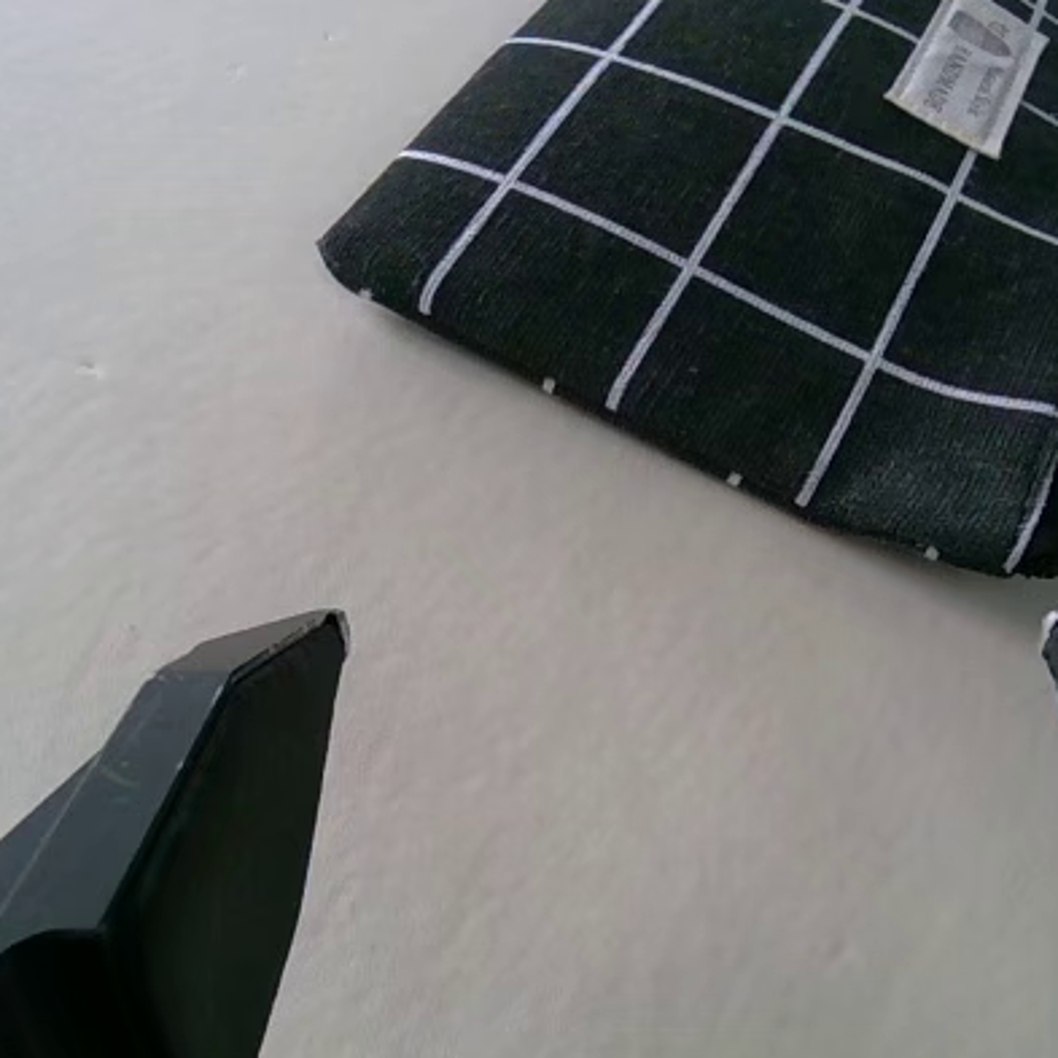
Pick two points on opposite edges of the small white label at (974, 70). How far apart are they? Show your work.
Physical span ≈ 2.5 cm
Opposite edges: (921, 41), (1020, 96)
Span in the image = √((1020 − 921)² + (96 − 41)²) = 113 px
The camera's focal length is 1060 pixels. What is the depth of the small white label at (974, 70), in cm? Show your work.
Distance from the camera = focal length × physical span / span in the image = 1060 × 2.5 / 113 = 23.5 cm
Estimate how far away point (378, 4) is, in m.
0.222
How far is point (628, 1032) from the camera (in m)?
0.137
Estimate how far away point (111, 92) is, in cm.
19.4
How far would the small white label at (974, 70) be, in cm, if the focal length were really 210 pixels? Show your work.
Distance from the camera = focal length × physical span / span in the image = 210 × 2.5 / 113 = 4.6 cm
